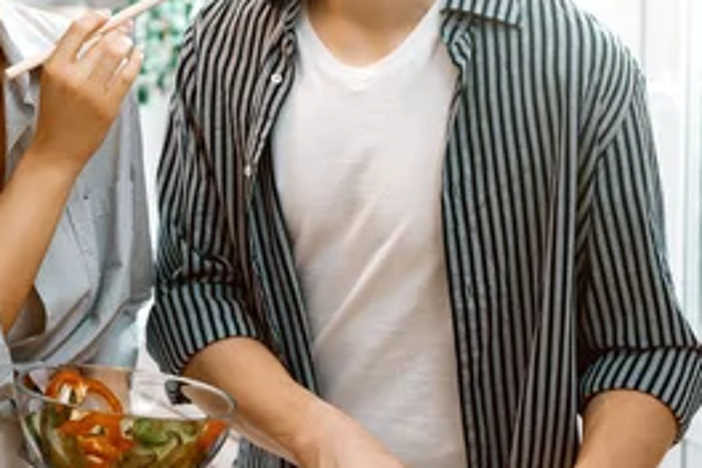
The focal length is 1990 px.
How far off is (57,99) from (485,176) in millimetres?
445

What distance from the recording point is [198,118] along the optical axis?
7.08ft

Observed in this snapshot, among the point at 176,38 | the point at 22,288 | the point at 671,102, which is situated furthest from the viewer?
the point at 176,38

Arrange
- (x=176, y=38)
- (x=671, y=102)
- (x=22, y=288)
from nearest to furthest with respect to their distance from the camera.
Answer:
(x=22, y=288), (x=671, y=102), (x=176, y=38)

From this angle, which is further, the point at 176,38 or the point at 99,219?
the point at 176,38

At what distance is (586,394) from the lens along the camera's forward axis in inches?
81.5

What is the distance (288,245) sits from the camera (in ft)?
6.90

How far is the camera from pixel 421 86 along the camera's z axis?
2.09 meters

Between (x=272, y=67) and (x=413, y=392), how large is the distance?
0.37 m

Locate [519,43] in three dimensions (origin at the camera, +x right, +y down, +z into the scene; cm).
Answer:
(18, -20, 207)

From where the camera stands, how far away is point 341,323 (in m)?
2.11

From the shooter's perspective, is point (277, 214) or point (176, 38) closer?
point (277, 214)

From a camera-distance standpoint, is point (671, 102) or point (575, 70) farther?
point (671, 102)

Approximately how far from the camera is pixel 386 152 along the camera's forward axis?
2082mm

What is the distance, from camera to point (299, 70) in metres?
2.12

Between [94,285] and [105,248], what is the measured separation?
0.18 feet

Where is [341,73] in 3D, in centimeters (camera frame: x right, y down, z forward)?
(-1, -17, 210)

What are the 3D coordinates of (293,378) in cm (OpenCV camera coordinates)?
(-6, 15, 211)

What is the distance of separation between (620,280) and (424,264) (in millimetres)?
204

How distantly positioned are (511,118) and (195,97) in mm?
355

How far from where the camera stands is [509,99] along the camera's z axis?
206cm

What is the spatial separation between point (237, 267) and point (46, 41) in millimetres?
329

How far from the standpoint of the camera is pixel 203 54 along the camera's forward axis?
218 cm
